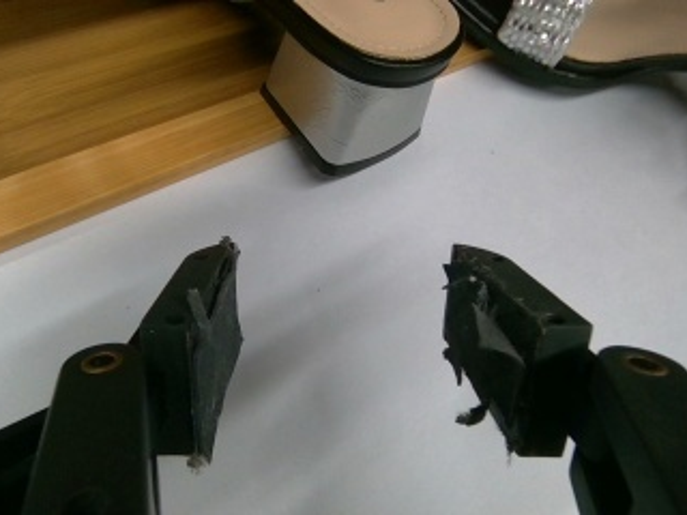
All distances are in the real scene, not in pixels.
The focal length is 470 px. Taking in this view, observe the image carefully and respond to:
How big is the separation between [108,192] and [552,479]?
18.1 centimetres

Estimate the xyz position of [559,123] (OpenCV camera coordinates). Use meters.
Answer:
(0.108, -0.067, 0.242)

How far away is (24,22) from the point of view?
176mm

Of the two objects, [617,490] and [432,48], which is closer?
[617,490]

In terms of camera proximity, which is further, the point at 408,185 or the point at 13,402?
the point at 408,185

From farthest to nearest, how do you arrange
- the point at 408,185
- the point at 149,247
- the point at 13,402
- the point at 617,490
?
the point at 408,185
the point at 149,247
the point at 13,402
the point at 617,490

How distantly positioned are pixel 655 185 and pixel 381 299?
0.537 feet

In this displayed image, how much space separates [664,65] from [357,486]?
236 mm

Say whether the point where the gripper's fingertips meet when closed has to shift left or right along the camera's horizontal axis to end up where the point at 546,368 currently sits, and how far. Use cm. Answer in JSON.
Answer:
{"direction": "right", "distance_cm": 3.2}

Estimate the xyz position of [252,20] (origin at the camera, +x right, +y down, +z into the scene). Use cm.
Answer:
(-4.2, -10.9, 21.0)

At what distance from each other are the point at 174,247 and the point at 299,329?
0.053 metres

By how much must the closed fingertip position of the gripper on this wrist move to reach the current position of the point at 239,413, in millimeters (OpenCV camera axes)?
(-34, 43, 32)

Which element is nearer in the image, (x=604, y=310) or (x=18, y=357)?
(x=18, y=357)

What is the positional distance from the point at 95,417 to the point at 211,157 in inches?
5.11

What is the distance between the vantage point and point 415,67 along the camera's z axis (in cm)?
14.5

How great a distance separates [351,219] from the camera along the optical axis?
185mm

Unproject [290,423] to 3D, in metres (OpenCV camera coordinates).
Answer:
(-0.017, 0.053, 0.148)

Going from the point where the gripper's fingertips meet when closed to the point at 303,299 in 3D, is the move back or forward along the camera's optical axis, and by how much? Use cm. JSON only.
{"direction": "forward", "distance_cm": 5.3}

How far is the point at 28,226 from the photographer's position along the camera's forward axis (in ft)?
0.461

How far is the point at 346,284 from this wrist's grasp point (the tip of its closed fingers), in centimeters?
6.0

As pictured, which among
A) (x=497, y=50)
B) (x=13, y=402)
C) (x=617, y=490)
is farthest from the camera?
(x=497, y=50)

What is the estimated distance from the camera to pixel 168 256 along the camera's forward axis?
159 millimetres

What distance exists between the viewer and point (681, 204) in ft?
0.791

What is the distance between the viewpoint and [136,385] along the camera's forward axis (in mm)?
63

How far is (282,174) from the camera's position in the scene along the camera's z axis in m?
0.185

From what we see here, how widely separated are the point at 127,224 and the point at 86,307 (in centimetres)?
3.3

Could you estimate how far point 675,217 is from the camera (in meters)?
0.236
